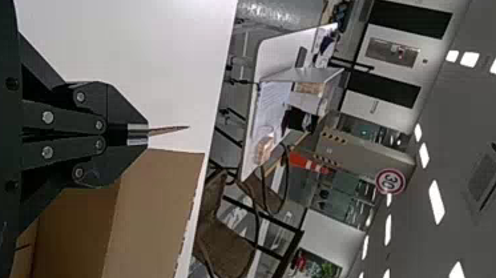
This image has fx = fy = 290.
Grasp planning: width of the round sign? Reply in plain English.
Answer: The round sign is approximately 1.5ft in width.
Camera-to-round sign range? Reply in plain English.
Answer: The camera's distance to the round sign comes out to 15.4ft.
